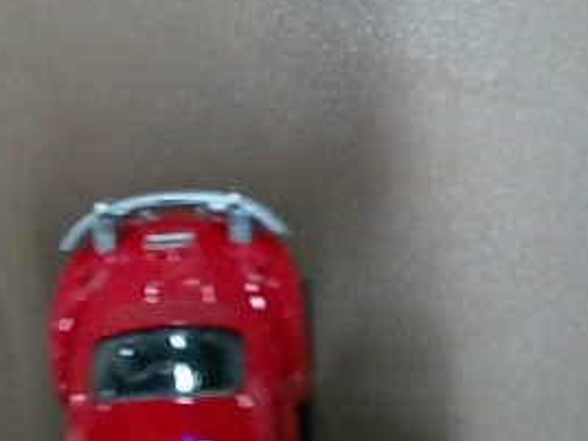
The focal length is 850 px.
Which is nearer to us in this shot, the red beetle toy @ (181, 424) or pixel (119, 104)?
the red beetle toy @ (181, 424)
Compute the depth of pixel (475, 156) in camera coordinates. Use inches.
6.5 in
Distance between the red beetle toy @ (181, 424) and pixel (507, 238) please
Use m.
0.075 m
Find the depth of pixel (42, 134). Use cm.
16.0 cm
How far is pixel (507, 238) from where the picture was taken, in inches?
6.6 in
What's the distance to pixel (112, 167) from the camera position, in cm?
16.1 cm
